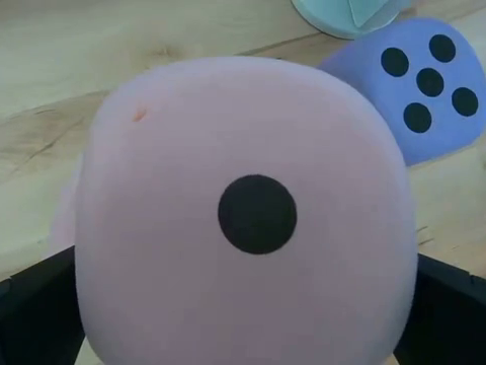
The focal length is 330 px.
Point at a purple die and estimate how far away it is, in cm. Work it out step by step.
Pixel: (410, 66)
Endpoints: (373, 32), (472, 141)
Span in the image = √((472 − 373)² + (141 − 32)²) = 147 px
Real span ≈ 8.1 cm
Distance from the camera = focal length × real span ÷ span in the image = 330 × 8.1 ÷ 147 = 18.2 cm
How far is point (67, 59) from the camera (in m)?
0.232
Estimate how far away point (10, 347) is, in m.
0.060
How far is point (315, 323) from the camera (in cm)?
6.4
